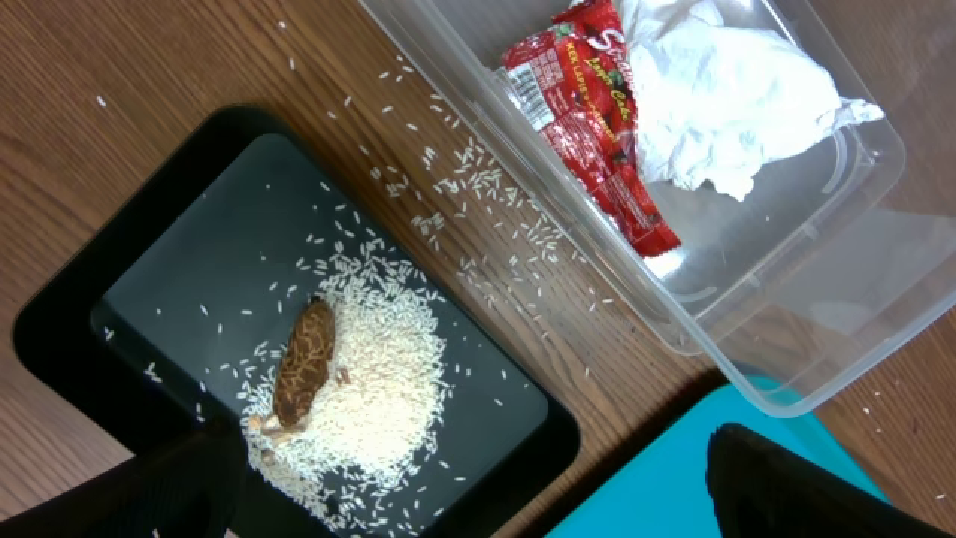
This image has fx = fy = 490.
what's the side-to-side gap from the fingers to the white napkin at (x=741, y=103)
128 millimetres to the right
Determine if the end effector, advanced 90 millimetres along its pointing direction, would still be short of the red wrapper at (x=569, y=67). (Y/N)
Y
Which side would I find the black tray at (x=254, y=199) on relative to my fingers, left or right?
left
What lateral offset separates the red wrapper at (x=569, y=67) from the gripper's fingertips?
45 millimetres to the right
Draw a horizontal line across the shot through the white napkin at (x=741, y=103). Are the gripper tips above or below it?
below
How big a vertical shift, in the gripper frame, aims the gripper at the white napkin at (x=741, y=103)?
42 millimetres up
